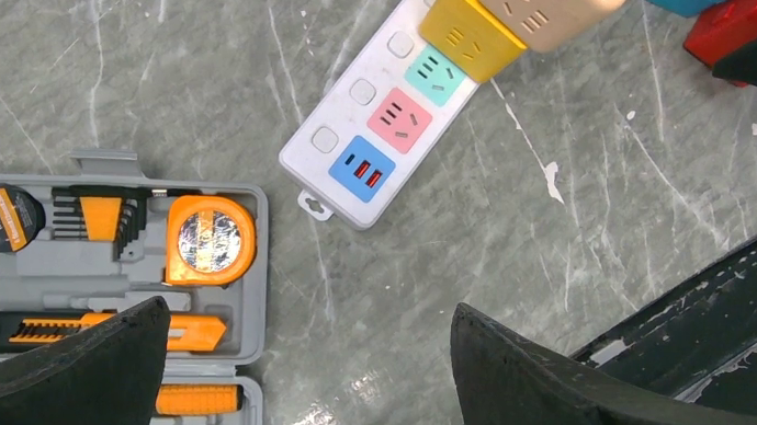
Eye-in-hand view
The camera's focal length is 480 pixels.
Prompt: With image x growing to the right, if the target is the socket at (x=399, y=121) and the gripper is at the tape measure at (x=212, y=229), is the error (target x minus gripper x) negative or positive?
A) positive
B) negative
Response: A)

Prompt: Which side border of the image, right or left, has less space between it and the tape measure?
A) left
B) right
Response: A)

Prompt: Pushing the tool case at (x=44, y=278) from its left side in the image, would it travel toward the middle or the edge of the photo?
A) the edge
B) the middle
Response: B)

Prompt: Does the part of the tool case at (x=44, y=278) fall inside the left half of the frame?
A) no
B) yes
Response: B)

